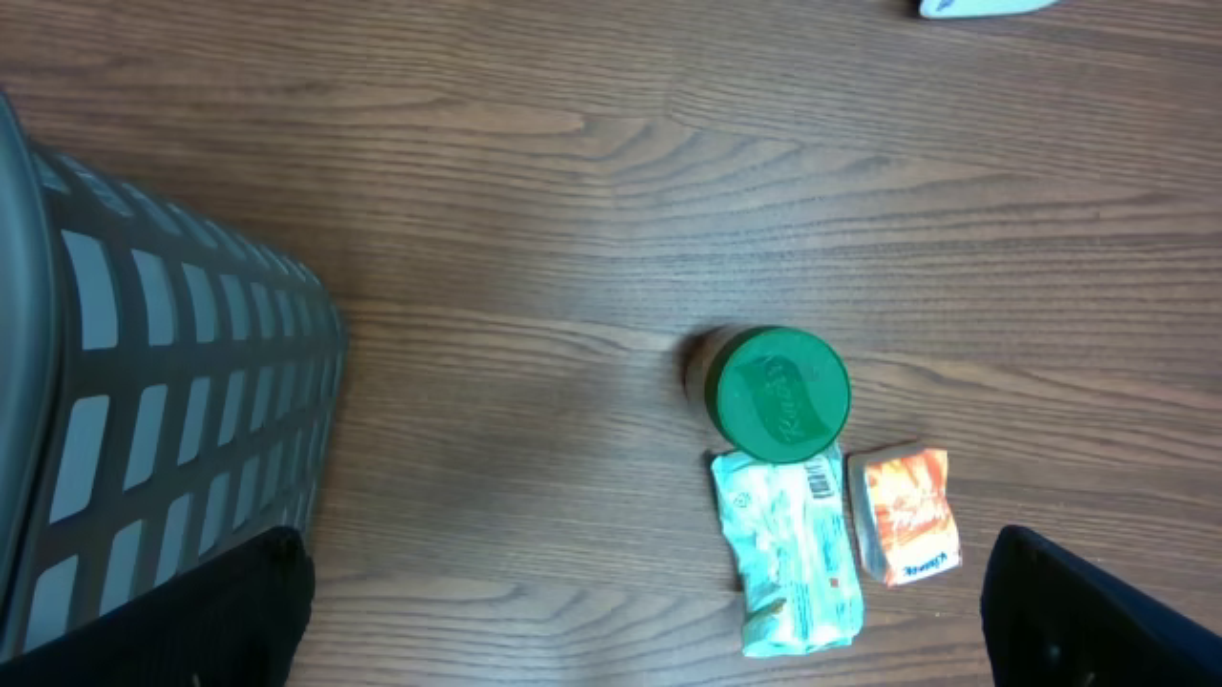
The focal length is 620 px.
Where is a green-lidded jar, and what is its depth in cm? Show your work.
Position in the image: (770, 390)
Opposite edges: (768, 327), (768, 460)
Size in the image = 460 - 327 = 133 px
True size ≈ 6.3 cm
Depth = focal length * true size / size in the image = 620 * 6.3 / 133 = 29.4 cm
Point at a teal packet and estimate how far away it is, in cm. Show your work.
Position in the image: (778, 499)
Opposite edges: (735, 558), (848, 541)
Size in the image = sqrt((848 - 735)^2 + (558 - 541)^2) = 114 px
True size ≈ 6.5 cm
Depth = focal length * true size / size in the image = 620 * 6.5 / 114 = 35.4 cm
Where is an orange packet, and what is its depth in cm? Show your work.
Position in the image: (905, 527)
Opposite edges: (894, 447), (913, 581)
Size in the image = sqrt((913 - 894)^2 + (581 - 447)^2) = 135 px
True size ≈ 7.8 cm
Depth = focal length * true size / size in the image = 620 * 7.8 / 135 = 35.8 cm
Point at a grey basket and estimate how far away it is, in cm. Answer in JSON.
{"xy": [176, 340], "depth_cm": 15.8}
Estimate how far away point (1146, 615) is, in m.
0.07
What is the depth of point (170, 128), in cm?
35.6
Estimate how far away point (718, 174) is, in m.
0.37
